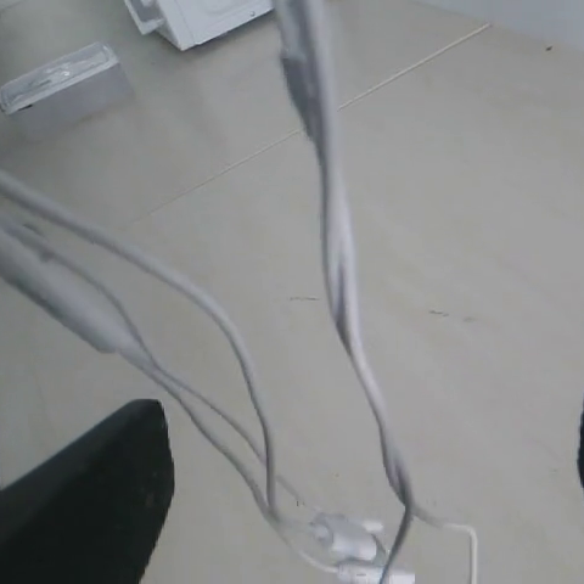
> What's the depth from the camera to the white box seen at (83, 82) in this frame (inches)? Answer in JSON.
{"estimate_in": 36.2}
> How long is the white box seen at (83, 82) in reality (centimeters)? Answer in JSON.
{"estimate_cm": 17.5}
